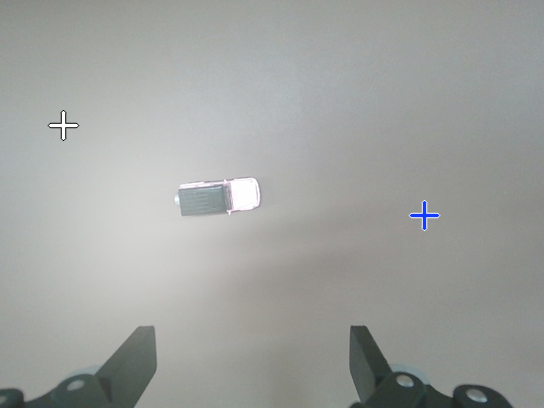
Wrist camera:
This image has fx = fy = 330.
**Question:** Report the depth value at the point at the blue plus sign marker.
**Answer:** 55.0 cm

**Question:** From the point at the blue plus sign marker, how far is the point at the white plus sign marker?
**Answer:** 60.7 cm

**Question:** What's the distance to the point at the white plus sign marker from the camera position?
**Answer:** 52.2 cm

